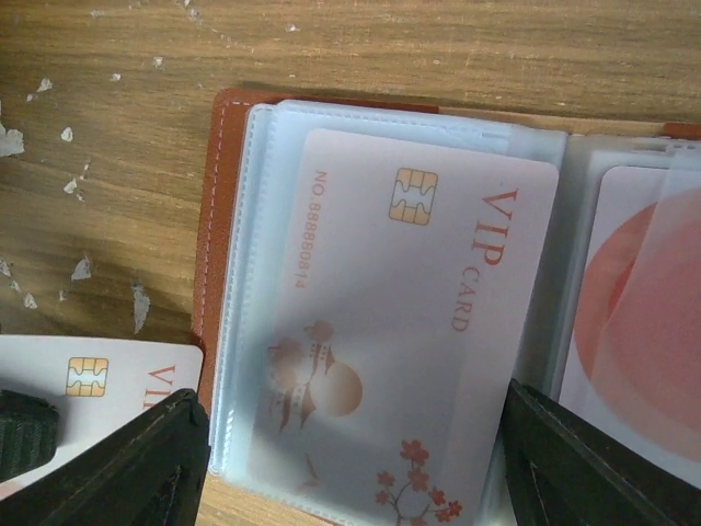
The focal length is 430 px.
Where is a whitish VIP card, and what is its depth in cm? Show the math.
Position in the image: (414, 240)
Edges: (277, 307), (515, 356)
Size in the image = sqrt((515 - 277)**2 + (356 - 307)**2) = 243 px
Physical size ~ 5.2 cm
Distance = focal length * physical size / size in the image = 430 * 5.2 / 243 = 9.2 cm
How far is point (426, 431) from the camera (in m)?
0.087
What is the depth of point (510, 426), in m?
0.085
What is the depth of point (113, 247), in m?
0.129
